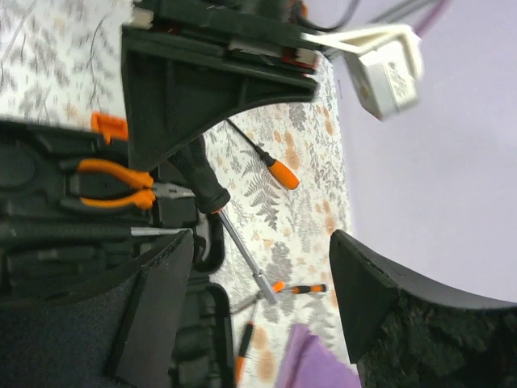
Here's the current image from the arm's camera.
Query: relative to the camera, is the case at (38, 272) farther or closer than the screwdriver at (280, 173)?
Result: closer
Query: Which side of the screwdriver at (280, 173) is the case at (38, 272) on in the image, left or right?
Result: left
Query: To get the case at (38, 272) to the screwdriver at (280, 173), which way does it have to go in the frame: down or up?
Result: up
